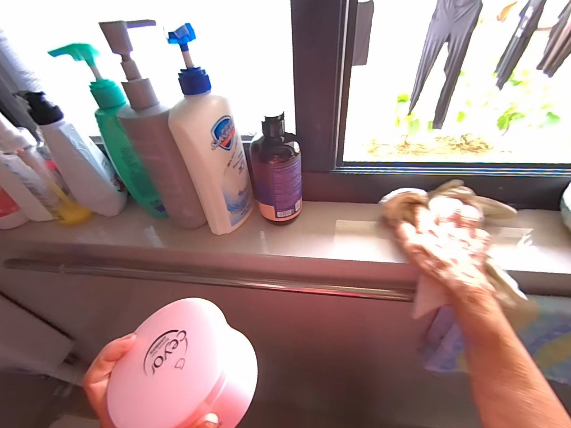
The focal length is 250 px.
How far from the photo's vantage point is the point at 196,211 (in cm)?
38.9

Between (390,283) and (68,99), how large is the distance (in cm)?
71.0

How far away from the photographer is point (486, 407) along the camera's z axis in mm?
234

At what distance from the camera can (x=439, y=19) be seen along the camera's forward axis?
188.9 cm

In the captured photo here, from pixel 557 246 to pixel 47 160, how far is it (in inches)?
31.67

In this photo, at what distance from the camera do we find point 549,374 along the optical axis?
0.431 meters

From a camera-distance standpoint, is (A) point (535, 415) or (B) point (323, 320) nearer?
(A) point (535, 415)

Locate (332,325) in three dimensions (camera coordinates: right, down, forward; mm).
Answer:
(236, 564, 1267)

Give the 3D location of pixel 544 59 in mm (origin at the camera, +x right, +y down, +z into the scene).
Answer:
(1980, -1178, 1918)

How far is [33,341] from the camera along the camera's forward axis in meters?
0.706

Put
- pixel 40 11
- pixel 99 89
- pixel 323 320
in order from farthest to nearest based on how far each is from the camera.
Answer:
1. pixel 323 320
2. pixel 40 11
3. pixel 99 89

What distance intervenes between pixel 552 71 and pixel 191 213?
266.6 cm

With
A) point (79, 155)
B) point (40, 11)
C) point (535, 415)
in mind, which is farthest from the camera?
point (40, 11)

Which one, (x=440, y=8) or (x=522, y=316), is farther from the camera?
(x=440, y=8)

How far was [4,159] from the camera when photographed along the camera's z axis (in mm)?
364

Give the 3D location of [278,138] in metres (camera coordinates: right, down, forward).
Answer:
(-0.010, -0.099, 0.327)

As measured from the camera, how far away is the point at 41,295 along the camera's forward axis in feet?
2.166

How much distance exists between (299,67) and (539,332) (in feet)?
1.624

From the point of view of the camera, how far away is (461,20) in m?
1.714

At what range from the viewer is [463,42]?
1723 mm

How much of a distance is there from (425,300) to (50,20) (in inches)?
30.93

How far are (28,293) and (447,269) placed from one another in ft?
3.049

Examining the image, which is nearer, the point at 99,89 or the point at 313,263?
the point at 99,89
